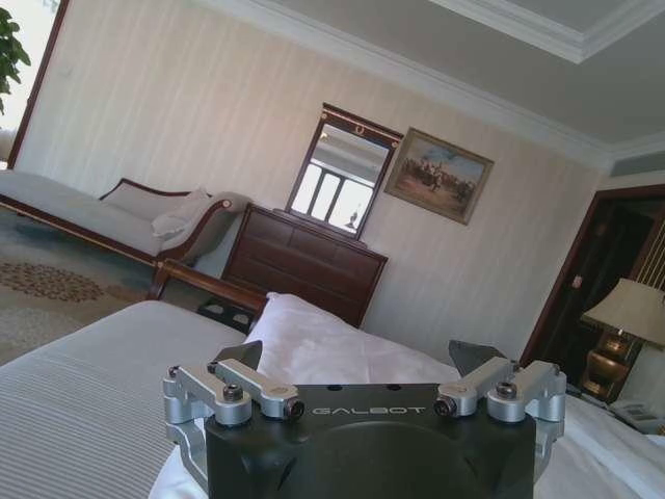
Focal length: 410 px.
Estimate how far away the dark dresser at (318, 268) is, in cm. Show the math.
Real size: about 112.9 cm
Endpoints: (236, 239), (374, 289)
Size in the image = sqrt((374 - 236)^2 + (289 - 239)^2) = 147 px
Distance = focal length * real size / size in the image = 410 * 112.9 / 147 = 314.9 cm
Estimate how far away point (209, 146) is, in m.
3.55
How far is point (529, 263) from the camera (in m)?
3.66
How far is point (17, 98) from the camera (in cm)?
404.2
